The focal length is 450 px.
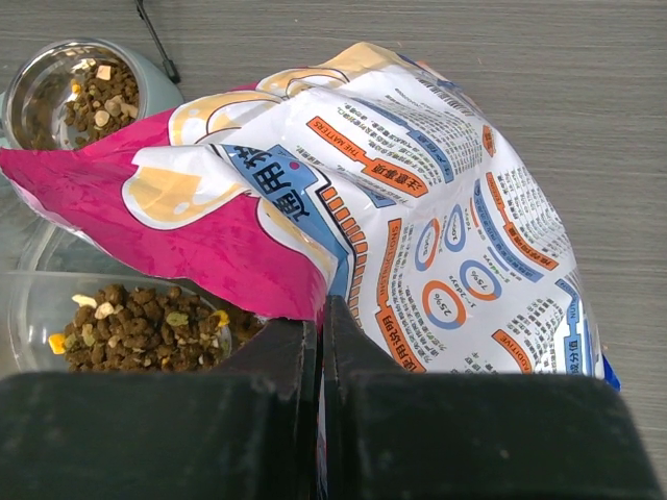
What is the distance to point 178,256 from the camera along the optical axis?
0.429 feet

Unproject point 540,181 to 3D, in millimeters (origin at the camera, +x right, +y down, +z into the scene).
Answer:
(194, -64, 422)

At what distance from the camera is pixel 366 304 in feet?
0.50

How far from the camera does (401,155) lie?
17.1 cm

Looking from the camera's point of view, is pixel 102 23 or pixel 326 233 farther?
pixel 102 23

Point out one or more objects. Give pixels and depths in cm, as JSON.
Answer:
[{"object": "food bag", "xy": [430, 208], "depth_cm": 17.6}]

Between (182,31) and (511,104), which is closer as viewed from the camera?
(511,104)

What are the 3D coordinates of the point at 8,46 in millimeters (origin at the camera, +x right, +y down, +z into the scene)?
(-351, -220, 481)

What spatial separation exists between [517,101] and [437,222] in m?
0.32

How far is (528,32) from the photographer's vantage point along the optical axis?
0.45 metres

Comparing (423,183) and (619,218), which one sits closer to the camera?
(423,183)

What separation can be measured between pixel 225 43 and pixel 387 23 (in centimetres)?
16.7

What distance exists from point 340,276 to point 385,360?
0.06 m

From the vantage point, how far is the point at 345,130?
0.17m

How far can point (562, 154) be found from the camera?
0.42 m

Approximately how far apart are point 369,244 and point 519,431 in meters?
0.12

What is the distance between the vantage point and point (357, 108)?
0.571 ft

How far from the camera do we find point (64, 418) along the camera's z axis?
0.03 metres
